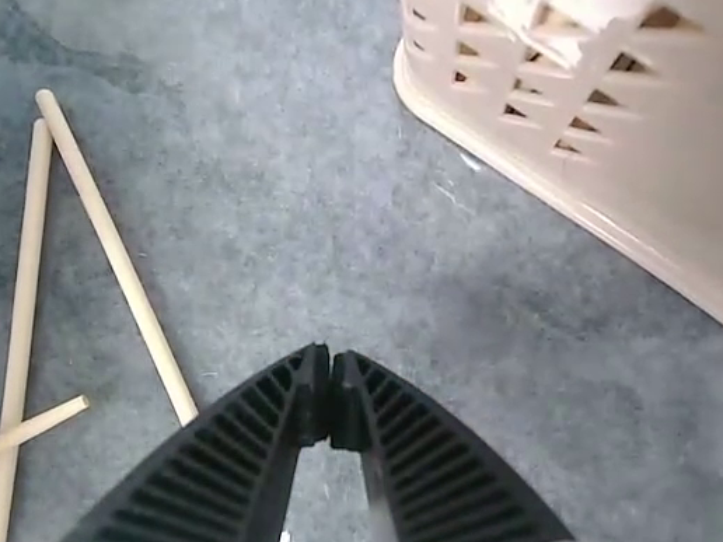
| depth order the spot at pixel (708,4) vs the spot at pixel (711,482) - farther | the spot at pixel (711,482) |
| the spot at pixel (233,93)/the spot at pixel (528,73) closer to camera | the spot at pixel (528,73) |
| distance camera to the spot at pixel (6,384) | 19.2 cm |
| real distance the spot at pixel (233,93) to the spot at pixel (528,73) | 10.3 cm |
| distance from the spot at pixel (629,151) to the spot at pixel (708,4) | 5.4 cm |
